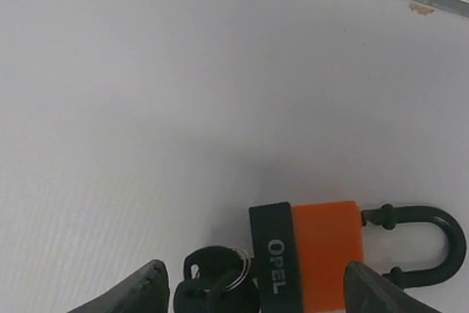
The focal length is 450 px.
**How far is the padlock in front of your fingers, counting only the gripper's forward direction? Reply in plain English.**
The fingertips would come level with the padlock after a forward move of 0.7 inches.

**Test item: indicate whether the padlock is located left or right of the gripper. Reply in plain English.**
To grasp the padlock, the jaws have to slide right.

